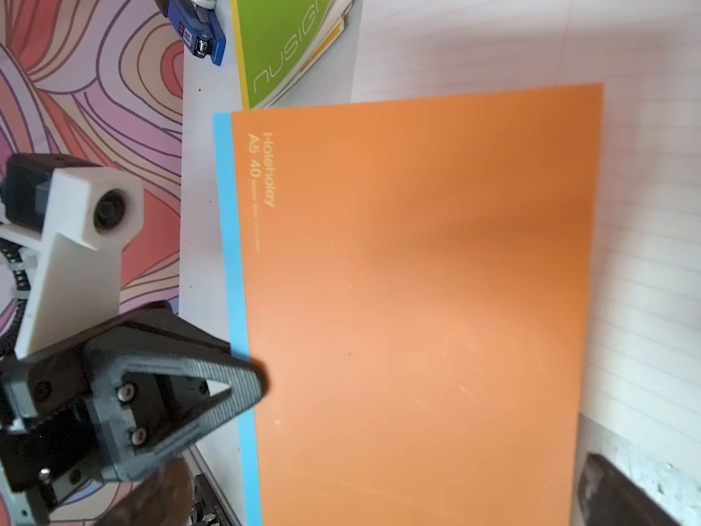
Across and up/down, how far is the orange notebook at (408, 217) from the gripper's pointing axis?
right 1 centimetre, up 3 centimetres
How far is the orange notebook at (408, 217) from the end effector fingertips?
9 centimetres
